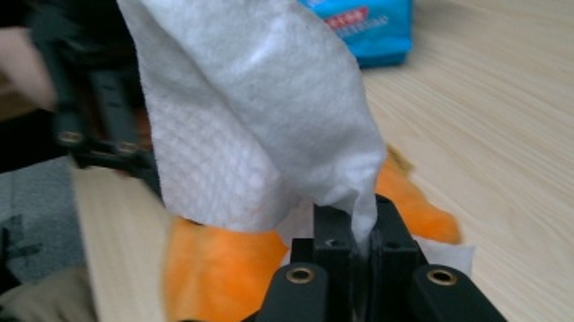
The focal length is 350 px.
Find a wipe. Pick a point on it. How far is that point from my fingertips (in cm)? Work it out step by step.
Where the fingertips would meet: pixel (343, 213), depth ≈ 11.2 cm
Wipe: pixel (266, 140), depth ≈ 8.2 cm
Forward = object depth − fingertip depth = 8.2 − 11.2 = -3.0 cm
Right of the fingertips ≈ -2.0 cm
Down from the fingertips ≈ -1.9 cm
Distance = √(forward² + right² + down²) = √((-3.0)² + (-2.0)² + (-1.9)²) = 4.1 cm
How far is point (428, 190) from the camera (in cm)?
24.5
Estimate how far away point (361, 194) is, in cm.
8.8
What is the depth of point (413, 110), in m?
0.307
